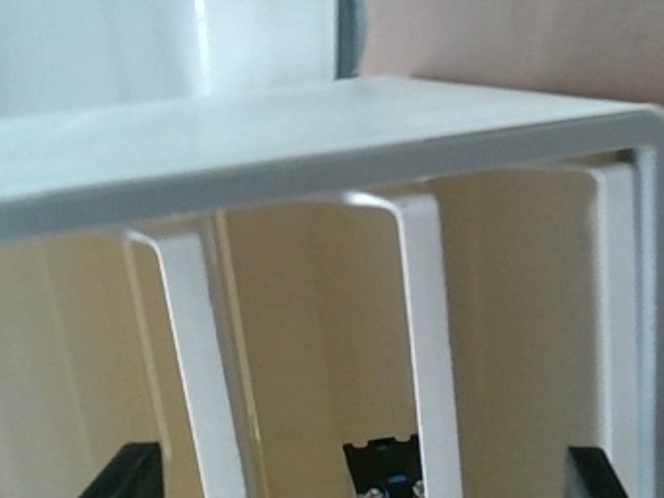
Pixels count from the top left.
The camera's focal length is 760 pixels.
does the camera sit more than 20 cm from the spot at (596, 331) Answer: yes
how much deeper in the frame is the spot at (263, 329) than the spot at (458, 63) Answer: 14.0 cm
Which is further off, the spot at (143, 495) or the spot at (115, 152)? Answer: the spot at (115, 152)
